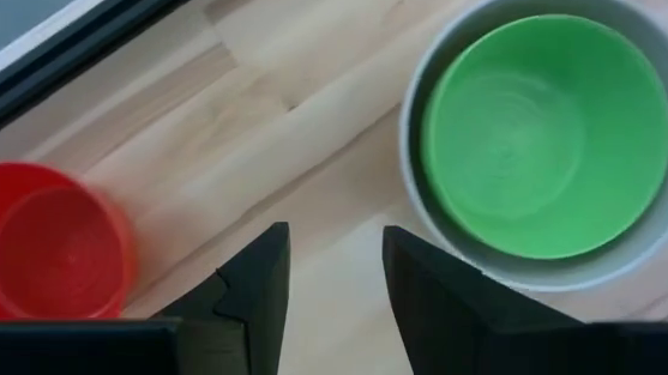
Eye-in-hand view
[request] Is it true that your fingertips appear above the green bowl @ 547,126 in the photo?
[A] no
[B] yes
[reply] A
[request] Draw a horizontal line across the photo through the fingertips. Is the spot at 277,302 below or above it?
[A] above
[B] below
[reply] B
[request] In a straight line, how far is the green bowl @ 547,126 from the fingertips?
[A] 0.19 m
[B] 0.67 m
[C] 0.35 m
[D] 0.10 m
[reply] A
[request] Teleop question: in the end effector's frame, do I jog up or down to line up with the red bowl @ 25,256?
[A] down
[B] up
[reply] A
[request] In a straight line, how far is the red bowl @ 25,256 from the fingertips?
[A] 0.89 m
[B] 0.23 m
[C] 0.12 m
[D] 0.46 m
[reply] B
